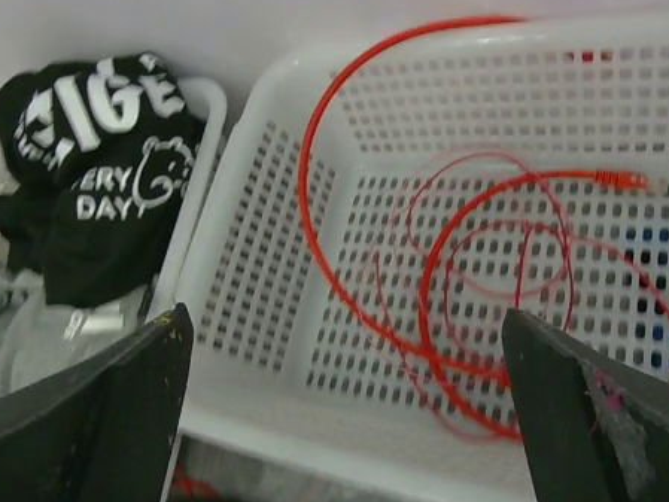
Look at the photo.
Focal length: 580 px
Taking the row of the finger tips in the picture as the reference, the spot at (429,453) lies below it.
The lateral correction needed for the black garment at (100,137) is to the left.
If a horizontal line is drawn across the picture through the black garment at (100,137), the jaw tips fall below it.
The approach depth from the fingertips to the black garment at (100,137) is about 8.6 inches.
